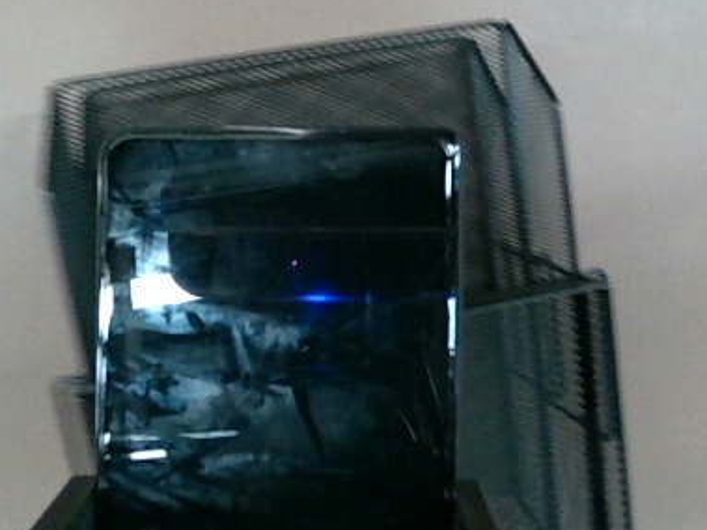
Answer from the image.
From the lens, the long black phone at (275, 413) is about 14.4 centimetres away.
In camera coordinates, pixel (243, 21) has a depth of 43.5 centimetres.
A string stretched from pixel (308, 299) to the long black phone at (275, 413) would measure 2.4 centimetres.
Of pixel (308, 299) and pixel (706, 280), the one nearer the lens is pixel (308, 299).
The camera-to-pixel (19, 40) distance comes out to 41.5 centimetres.
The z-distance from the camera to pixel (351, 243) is 14.3 centimetres.
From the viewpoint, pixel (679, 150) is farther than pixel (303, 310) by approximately 35.5 centimetres.
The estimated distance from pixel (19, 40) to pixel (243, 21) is 13.3 centimetres.
